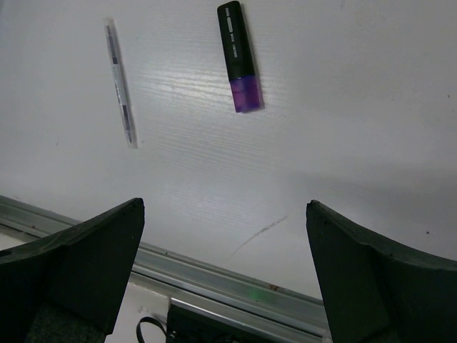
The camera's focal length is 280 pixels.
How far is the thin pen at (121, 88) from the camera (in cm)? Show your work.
Real span ~ 15.5 cm
Endpoints: (107, 18), (133, 147)
Span in the image = sqrt((133 - 107)**2 + (147 - 18)**2) = 132 px
Distance = focal length * real span / span in the image = 280 * 15.5 / 132 = 32.9 cm
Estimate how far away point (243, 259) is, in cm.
33.3
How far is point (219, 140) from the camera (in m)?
0.312
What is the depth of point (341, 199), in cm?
28.1
